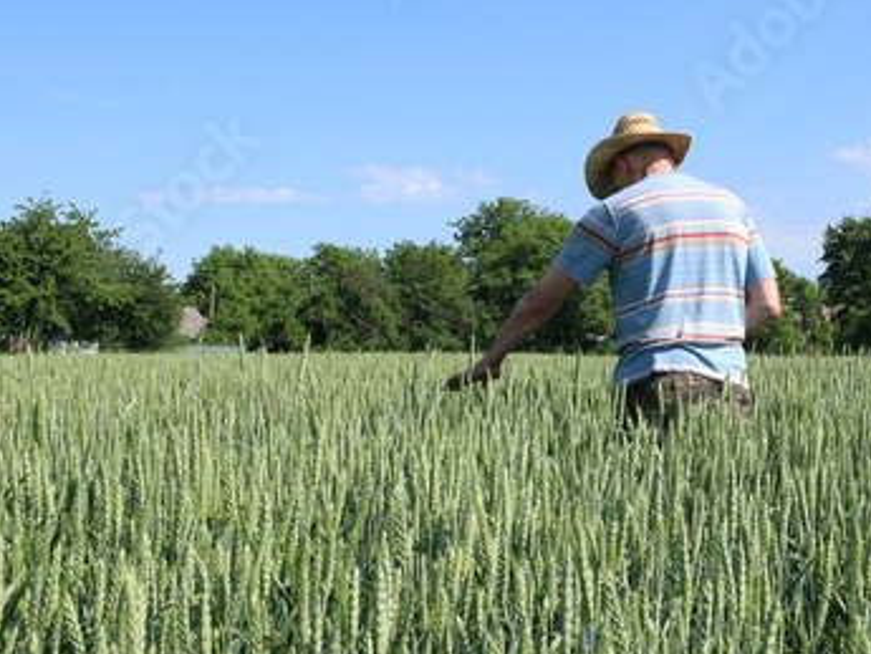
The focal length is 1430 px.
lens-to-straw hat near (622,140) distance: 4.21 meters.
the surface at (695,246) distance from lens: 4.03 meters.
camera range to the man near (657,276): 4.05 meters.
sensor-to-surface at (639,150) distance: 4.25 meters.
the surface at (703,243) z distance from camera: 4.04 meters.
